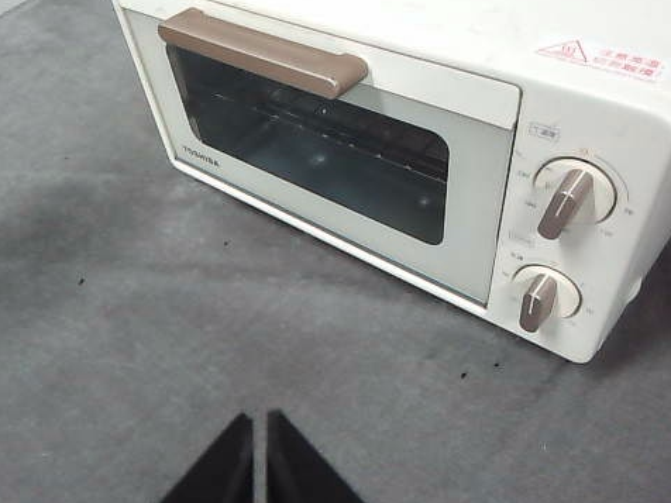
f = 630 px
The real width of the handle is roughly 2.3 centimeters.
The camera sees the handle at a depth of 31.5 centimeters.
